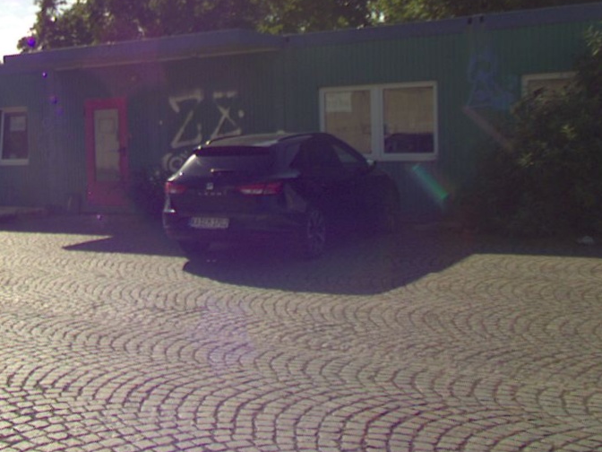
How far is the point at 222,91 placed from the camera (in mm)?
15439

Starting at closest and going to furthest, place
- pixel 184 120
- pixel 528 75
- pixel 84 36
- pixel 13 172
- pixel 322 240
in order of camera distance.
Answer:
pixel 322 240 < pixel 528 75 < pixel 184 120 < pixel 13 172 < pixel 84 36

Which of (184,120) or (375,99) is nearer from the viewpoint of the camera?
(375,99)

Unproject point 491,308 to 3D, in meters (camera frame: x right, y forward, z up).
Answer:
(1.52, 8.21, -0.65)

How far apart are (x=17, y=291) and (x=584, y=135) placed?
287 inches

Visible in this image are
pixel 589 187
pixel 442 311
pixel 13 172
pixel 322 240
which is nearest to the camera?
pixel 442 311

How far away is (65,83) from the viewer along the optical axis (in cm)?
1681

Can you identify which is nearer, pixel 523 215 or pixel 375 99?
pixel 523 215

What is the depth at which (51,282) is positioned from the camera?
9.36m

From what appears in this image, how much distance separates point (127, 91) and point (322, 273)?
7.74 meters

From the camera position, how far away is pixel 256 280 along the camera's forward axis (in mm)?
9599

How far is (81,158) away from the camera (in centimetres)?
1687

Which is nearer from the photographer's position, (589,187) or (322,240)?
(322,240)

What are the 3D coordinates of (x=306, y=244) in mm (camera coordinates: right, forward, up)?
(38, 10295, -195)

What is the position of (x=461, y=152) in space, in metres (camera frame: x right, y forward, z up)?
(2.24, 14.05, 1.07)

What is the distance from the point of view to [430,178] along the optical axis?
46.7ft

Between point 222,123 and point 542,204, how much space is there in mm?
5407

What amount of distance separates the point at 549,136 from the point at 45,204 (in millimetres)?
9422

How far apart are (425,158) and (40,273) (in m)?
6.64

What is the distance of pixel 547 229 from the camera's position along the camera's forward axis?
12.3 m

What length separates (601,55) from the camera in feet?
41.6

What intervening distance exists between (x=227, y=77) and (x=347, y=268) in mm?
6241

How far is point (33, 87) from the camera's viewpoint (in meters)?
17.2
